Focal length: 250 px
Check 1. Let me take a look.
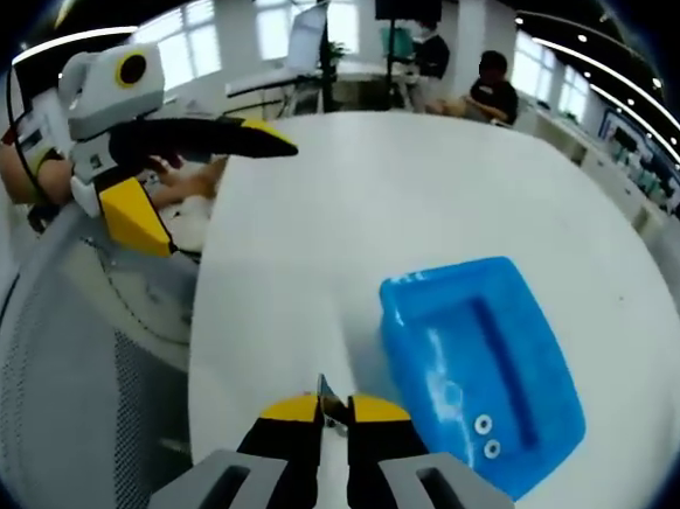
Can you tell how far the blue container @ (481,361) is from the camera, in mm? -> I'd say 169 mm.
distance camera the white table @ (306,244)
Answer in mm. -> Roughly 261 mm.
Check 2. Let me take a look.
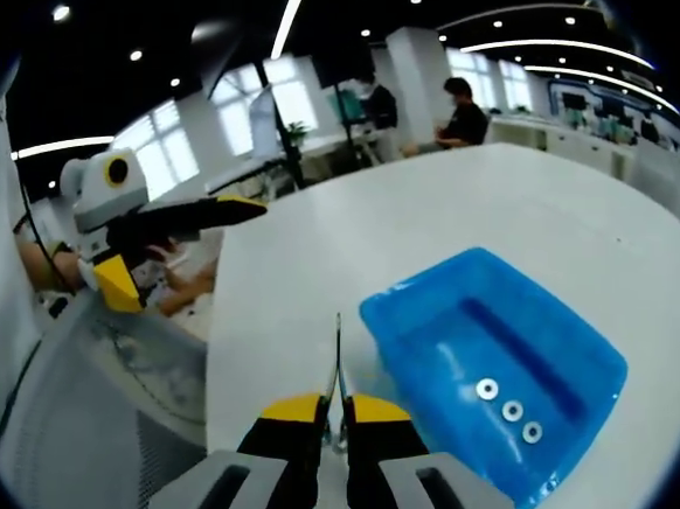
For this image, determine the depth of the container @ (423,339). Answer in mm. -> Roughly 192 mm from the viewpoint.
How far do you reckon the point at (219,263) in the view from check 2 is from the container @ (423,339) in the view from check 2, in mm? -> My estimate is 384 mm.
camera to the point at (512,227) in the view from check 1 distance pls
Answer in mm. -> Looks like 291 mm.
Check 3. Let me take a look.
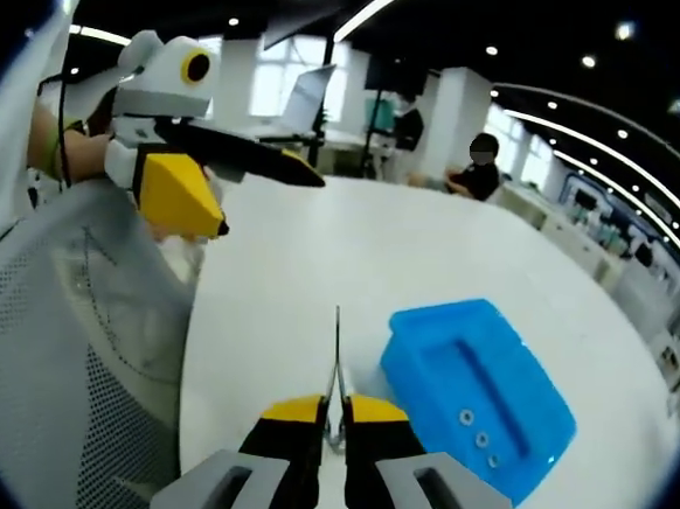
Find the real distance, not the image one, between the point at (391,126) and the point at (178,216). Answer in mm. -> Just about 1894 mm.
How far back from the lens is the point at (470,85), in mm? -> Estimated at 2708 mm.
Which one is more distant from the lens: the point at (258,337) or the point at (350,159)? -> The point at (350,159), by depth.
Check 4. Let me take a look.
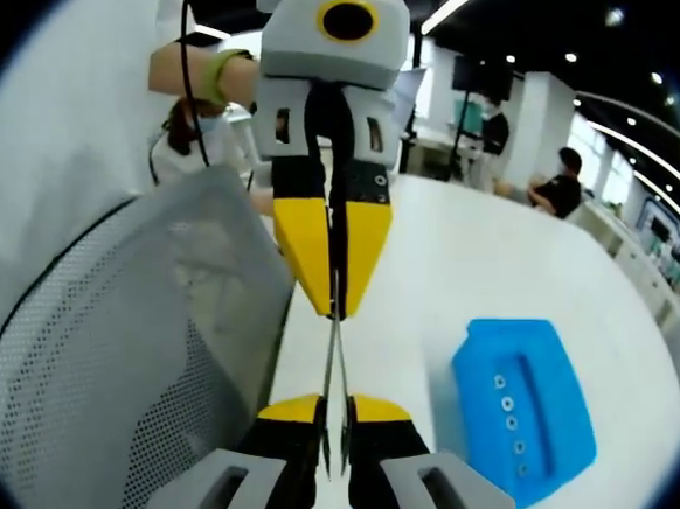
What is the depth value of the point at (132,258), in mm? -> It's about 137 mm away.
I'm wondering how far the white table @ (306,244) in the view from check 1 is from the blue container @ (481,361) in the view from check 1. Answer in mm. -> Roughly 205 mm in a straight line.
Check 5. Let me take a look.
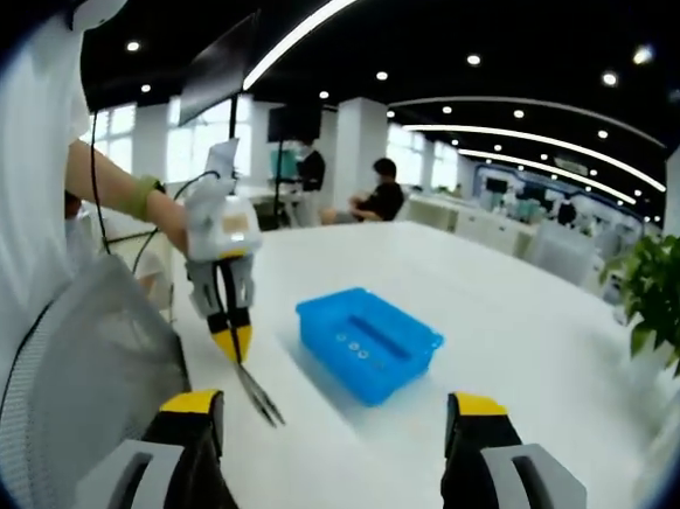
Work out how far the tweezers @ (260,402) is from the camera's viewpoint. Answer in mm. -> Roughly 225 mm from the viewpoint.
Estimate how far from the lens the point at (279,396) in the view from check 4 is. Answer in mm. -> Around 174 mm.
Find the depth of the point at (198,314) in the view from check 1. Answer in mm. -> About 201 mm.
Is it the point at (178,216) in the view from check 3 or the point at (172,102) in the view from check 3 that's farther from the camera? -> The point at (172,102) in the view from check 3 is further.
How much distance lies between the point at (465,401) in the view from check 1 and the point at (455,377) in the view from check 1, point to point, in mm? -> They're about 22 mm apart.
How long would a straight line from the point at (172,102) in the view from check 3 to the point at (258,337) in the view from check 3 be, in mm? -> 205 mm or so.
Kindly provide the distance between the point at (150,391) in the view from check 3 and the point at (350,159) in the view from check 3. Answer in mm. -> Roughly 2614 mm in a straight line.
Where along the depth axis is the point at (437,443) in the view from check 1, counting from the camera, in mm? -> 98 mm, roughly.
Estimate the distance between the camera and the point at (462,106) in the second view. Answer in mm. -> I'd estimate 1534 mm.
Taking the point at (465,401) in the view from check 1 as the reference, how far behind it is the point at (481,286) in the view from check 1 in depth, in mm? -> 46 mm, approximately.
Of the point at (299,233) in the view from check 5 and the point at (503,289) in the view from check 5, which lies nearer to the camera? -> the point at (503,289) in the view from check 5
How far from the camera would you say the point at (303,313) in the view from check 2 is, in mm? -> Around 261 mm.
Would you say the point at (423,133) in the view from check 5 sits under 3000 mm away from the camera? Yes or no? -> No.
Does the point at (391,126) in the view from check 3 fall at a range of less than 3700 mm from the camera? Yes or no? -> Yes.
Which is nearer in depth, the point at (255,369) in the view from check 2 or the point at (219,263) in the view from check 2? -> That's the point at (255,369) in the view from check 2.
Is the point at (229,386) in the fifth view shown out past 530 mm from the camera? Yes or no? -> No.
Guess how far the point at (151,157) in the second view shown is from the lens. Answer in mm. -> That's 3095 mm.
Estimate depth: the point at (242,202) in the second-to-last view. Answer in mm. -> The point at (242,202) in the second-to-last view sits about 234 mm away.
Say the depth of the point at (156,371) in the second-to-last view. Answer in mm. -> Roughly 139 mm.
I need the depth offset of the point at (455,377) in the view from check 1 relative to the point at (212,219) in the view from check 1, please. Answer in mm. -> Estimated -133 mm.
